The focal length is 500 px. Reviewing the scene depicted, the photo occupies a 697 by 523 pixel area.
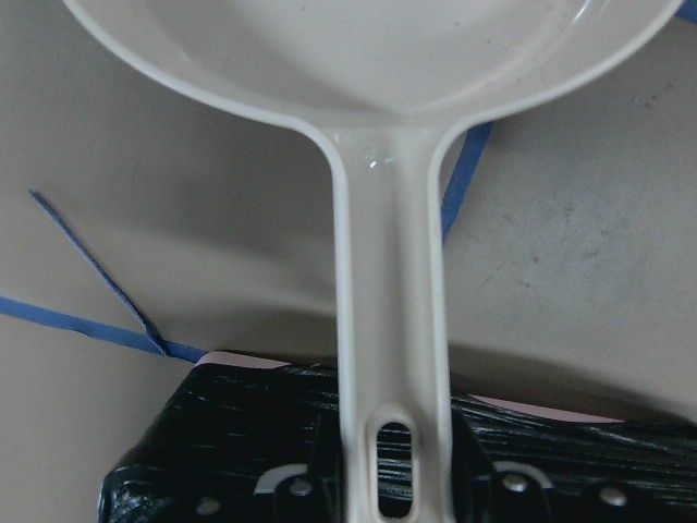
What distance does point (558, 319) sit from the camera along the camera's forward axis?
273 millimetres

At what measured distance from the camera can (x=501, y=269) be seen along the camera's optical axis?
0.864ft

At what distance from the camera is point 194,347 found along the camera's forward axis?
0.273 m

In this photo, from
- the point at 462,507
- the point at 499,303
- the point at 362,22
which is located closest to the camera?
the point at 462,507

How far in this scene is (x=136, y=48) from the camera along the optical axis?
0.166 metres

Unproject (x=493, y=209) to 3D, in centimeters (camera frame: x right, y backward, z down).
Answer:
(7.1, -25.3, -2.7)

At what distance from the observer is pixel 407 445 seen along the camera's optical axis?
208 millimetres

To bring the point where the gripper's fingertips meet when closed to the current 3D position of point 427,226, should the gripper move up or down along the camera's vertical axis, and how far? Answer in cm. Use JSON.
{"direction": "up", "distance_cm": 6.8}

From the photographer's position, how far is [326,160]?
23.9 centimetres

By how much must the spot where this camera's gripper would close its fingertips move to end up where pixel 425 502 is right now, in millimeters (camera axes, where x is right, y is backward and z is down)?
(6, 34, 3)

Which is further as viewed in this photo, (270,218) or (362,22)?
(270,218)

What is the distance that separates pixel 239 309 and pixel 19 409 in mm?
140

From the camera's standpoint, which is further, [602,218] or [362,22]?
[602,218]

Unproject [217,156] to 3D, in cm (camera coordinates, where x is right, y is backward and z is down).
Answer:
(-6.4, -24.1, -5.1)

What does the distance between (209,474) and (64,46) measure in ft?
0.638

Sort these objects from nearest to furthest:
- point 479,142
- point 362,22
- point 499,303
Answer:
1. point 362,22
2. point 479,142
3. point 499,303

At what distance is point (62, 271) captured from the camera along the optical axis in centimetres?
25.8

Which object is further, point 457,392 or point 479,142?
point 457,392

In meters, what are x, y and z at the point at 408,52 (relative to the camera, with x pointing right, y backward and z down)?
(0.019, -0.170, -0.071)

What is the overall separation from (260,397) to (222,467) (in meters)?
0.045

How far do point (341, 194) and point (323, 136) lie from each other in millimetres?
17

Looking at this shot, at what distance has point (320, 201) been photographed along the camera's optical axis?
249 mm

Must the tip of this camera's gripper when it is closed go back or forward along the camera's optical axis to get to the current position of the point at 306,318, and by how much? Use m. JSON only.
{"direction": "forward", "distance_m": 0.109}

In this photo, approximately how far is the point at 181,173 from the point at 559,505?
20.9 cm

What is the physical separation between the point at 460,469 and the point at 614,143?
192 millimetres

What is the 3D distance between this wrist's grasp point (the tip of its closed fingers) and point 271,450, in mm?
65

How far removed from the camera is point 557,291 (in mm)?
268
